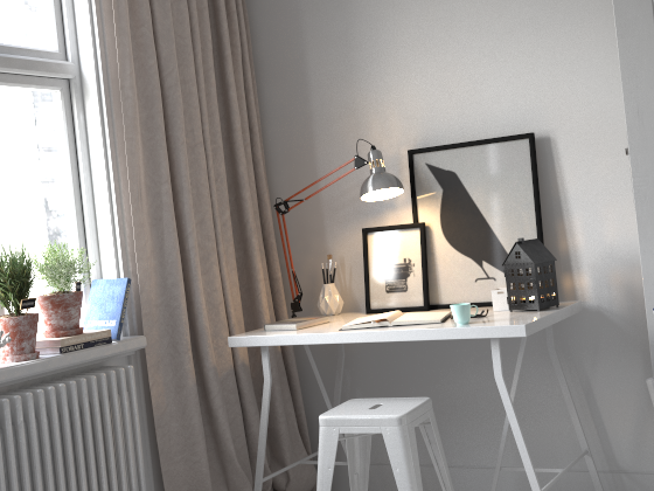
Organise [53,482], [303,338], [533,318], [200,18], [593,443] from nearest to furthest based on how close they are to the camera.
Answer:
[53,482] → [533,318] → [303,338] → [593,443] → [200,18]

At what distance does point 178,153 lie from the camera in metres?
3.75

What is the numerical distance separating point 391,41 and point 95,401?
1802 millimetres

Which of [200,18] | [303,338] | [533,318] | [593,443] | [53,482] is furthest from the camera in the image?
[200,18]

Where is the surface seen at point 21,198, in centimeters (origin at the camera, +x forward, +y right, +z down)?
(341, -102, -16)

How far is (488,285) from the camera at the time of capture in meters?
3.85

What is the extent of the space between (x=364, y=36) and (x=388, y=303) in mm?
1057

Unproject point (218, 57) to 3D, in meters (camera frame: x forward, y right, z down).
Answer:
(4.15, -0.44, -0.76)

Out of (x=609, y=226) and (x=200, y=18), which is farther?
(x=200, y=18)

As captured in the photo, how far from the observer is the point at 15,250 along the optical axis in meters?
3.22

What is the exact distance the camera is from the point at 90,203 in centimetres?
364

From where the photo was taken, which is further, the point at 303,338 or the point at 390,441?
the point at 303,338

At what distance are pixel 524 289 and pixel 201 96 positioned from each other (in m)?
1.42

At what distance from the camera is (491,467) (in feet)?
13.1

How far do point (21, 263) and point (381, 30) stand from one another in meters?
1.71

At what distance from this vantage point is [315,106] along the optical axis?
4232mm

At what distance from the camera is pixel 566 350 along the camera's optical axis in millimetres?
3815

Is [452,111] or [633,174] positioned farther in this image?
[452,111]

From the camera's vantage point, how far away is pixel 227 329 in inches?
154

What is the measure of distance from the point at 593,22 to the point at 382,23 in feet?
2.69

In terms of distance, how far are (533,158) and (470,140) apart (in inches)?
10.9

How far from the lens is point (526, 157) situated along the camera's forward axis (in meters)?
3.78

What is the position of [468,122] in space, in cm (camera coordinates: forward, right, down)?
(393, 53, -46)
